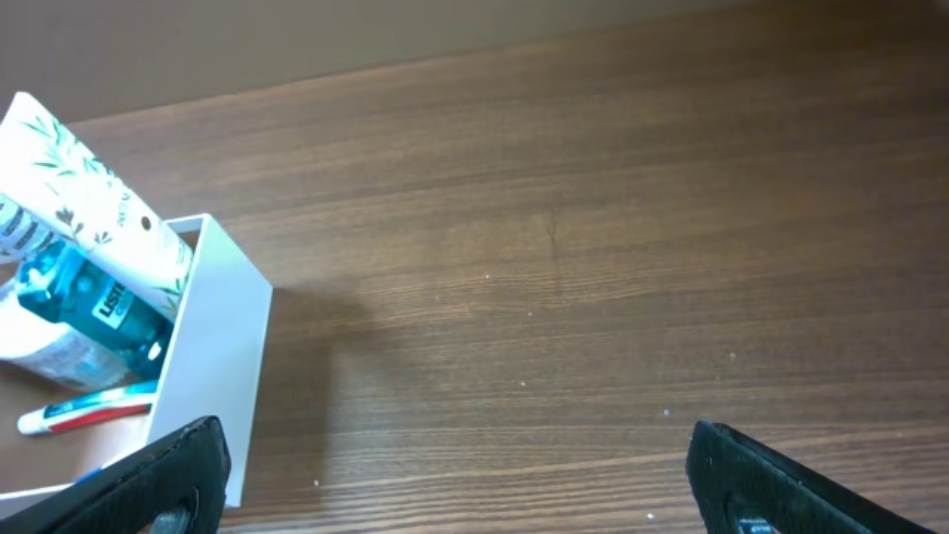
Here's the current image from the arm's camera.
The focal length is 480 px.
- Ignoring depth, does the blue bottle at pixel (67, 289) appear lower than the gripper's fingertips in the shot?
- No.
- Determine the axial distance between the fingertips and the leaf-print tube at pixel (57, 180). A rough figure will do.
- 18 centimetres forward.
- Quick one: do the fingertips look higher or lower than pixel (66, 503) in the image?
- In the image, the fingertips appear higher than pixel (66, 503).
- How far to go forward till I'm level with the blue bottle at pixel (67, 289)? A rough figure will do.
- Around 19 centimetres forward.
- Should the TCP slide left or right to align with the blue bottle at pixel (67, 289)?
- Left, I think.
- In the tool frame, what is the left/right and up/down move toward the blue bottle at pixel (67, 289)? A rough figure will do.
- Move the gripper 25 centimetres to the left and 7 centimetres down.
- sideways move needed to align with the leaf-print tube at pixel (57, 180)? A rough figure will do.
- 23 centimetres to the left or so.
